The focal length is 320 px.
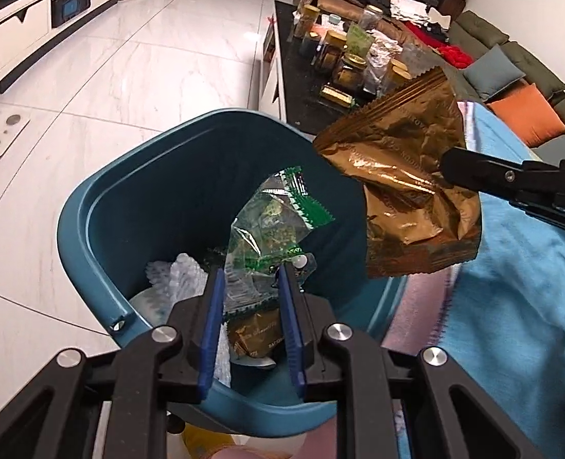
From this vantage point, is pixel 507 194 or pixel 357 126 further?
pixel 357 126

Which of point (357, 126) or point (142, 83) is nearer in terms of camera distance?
point (357, 126)

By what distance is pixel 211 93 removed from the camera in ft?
4.584

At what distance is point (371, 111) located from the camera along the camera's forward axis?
0.165 m

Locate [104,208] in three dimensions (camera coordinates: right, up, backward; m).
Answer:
(-0.114, 0.011, -0.180)

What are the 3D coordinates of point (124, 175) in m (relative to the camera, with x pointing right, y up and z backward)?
(-0.105, 0.034, -0.189)

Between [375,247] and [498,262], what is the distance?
88mm

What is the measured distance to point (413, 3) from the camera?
7.435 ft

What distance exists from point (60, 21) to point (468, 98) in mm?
2441

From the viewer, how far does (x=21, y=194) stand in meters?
0.771

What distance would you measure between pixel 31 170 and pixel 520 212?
124.7 cm

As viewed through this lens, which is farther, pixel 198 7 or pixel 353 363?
pixel 198 7

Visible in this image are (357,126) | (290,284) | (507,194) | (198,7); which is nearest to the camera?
(290,284)

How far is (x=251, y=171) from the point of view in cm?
27.0

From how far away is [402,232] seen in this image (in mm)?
156

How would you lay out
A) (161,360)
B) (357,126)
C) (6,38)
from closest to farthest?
(161,360), (357,126), (6,38)

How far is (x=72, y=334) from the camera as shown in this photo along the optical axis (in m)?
0.641

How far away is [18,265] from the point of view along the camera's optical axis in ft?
2.167

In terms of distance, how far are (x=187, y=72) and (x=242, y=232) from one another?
5.272ft

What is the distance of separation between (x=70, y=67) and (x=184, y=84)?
2.108 ft

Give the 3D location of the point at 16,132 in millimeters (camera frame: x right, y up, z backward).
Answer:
(-1043, 352, -871)

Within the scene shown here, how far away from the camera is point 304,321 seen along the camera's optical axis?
0.286 ft

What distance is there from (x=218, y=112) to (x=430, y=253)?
0.601 ft
